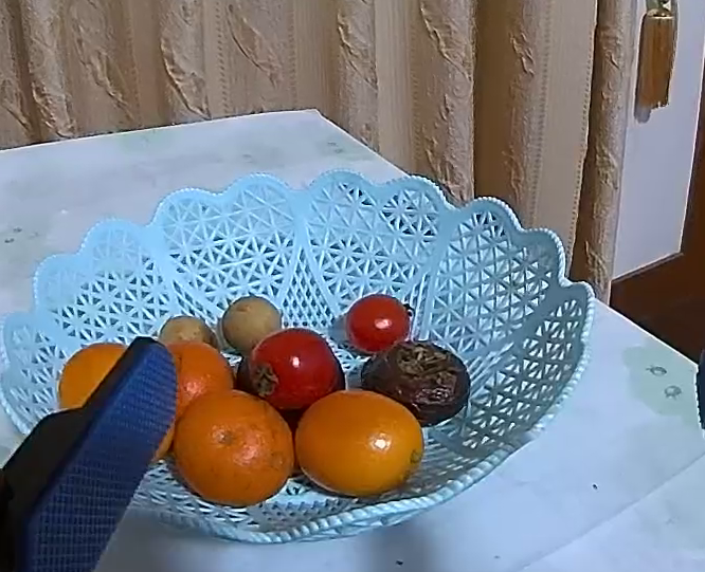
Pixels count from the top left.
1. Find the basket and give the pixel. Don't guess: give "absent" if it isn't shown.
x=492, y=254
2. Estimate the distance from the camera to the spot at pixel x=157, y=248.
About 0.297 m
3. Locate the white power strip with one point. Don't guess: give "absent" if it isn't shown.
absent
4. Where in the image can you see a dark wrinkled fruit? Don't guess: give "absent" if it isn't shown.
x=418, y=382
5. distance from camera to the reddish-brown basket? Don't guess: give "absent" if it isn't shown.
absent
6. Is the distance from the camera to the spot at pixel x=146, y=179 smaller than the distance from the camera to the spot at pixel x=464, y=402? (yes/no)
No
